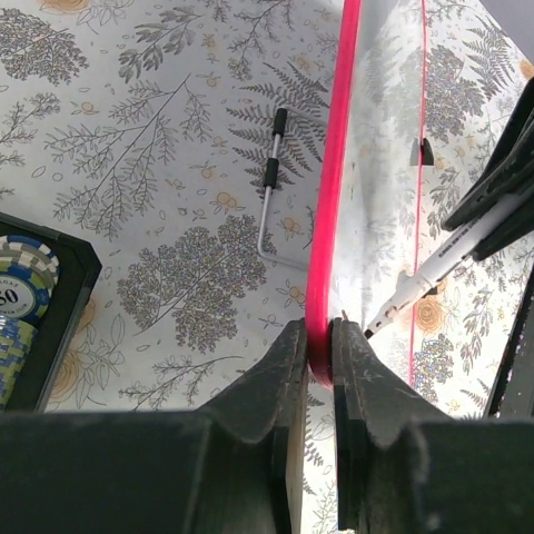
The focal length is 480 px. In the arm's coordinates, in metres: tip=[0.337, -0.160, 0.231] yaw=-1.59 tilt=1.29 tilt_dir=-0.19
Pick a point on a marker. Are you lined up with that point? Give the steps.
Marker: pixel (456, 249)
Spot straight below the gripper: (168, 399)
Gap right in the picture ~ 0.054 m
Gap up in the picture ~ 0.038 m
Picture right, in the arm's axes = (cos(yaw), sin(yaw)) = (cos(-1.59), sin(-1.59)) = (-0.019, -1.000)
Picture up, in the arm's axes = (-sin(yaw), cos(yaw)) = (1.000, -0.019)
Move = gap right * picture right + gap up * picture up = 0.054 * (-0.019, -1.000) + 0.038 * (1.000, -0.019) = (0.037, -0.055) m
Goal = tip + move = (0.337, -0.160) + (0.037, -0.055) = (0.374, -0.215) m
Length of the move = sqrt(0.037**2 + (-0.055)**2) = 0.066 m
Lined up (within 0.02 m)? 0.066 >= 0.02, so no
